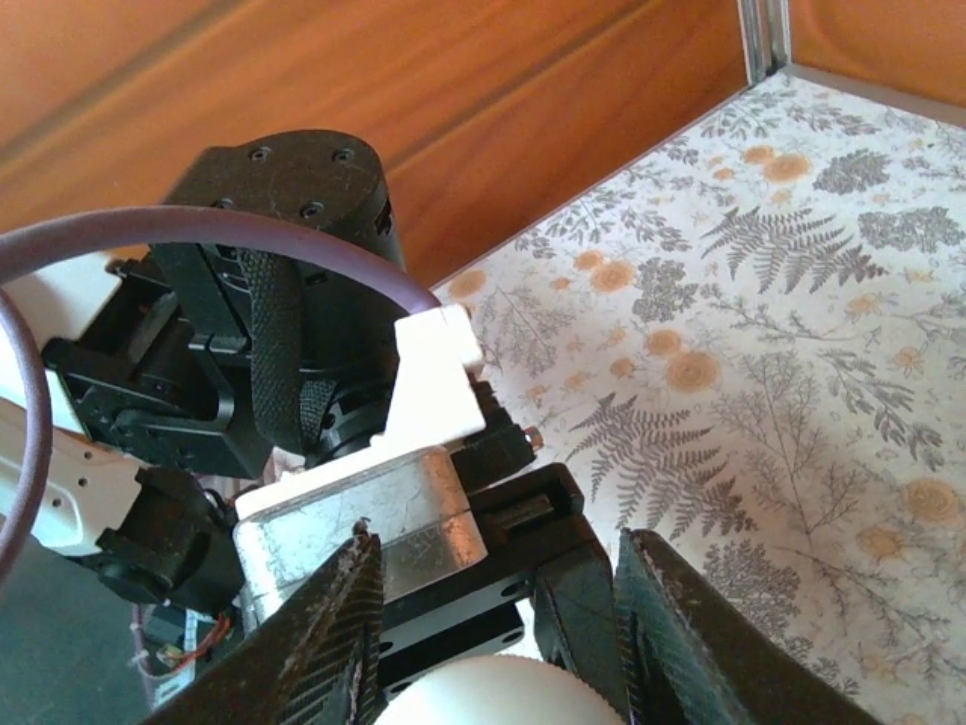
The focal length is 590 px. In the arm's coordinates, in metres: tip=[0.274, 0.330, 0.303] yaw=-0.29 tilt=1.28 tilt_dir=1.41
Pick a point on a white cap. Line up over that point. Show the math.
White cap: at (497, 698)
Spot straight below the gripper: (621, 694)
Offset right in the picture ≈ 0.005 m, ignoring height (the point only appears left of the landing spot because of the viewpoint)
Offset up in the picture ≈ -0.024 m
Picture right, in the arm's axes = (cos(yaw), sin(yaw)) = (cos(-0.29), sin(-0.29)) = (0.958, -0.286)
Picture up, in the arm's axes = (-sin(yaw), cos(yaw)) = (0.286, 0.958)
Move = offset right * picture right + offset up * picture up = 0.005 * (0.958, -0.286) + (-0.024) * (0.286, 0.958) = (-0.002, -0.024) m
New position = tip + move = (0.274, 0.330) + (-0.002, -0.024) = (0.272, 0.306) m
Length of the move = sqrt((-0.002)^2 + (-0.024)^2) = 0.024 m
Lined up already (within 0.02 m)? 0.024 >= 0.02, so no
